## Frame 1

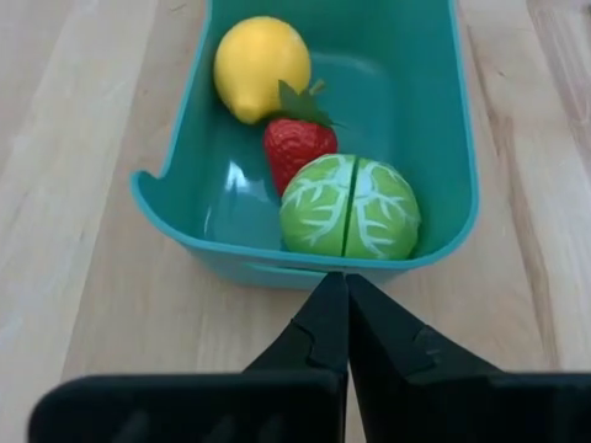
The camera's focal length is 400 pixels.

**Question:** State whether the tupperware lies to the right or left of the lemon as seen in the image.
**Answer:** right

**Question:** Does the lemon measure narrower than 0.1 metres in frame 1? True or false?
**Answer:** true

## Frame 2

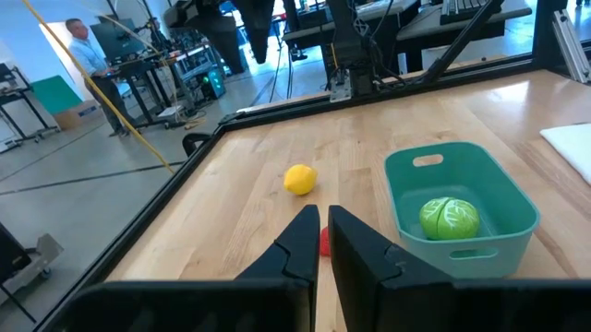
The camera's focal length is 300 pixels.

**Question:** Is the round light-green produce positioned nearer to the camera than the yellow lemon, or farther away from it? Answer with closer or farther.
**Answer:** closer

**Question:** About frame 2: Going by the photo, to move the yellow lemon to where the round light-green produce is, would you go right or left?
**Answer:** right

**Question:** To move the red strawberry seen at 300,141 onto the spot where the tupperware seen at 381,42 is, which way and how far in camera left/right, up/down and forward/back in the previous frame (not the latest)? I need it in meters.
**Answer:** right by 0.040, then up by 0.060, then forward by 0.045

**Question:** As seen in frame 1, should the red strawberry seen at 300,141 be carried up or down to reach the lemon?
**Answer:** up

